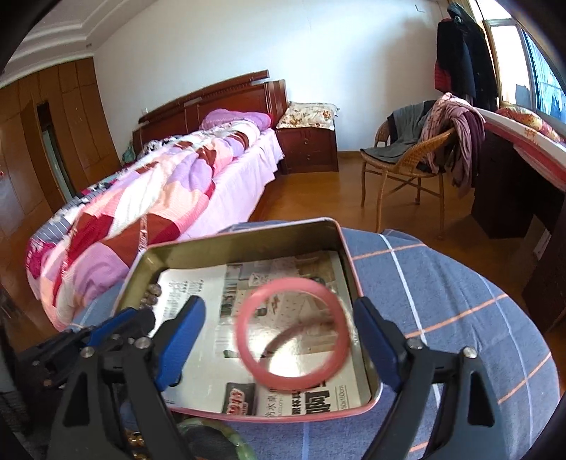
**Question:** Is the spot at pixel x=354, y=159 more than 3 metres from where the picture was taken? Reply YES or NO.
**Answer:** NO.

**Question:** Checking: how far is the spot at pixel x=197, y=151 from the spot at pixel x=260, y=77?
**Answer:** Looks like 1.5 metres.

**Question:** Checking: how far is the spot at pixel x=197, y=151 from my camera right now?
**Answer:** Close to 0.9 metres.

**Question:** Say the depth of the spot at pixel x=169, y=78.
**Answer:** The depth is 1.8 metres.

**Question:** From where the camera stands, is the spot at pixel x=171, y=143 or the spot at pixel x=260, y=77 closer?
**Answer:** the spot at pixel x=171, y=143

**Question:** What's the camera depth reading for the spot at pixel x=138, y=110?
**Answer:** Estimated at 2.1 metres.

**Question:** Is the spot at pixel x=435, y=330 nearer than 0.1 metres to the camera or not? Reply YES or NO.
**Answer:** NO.

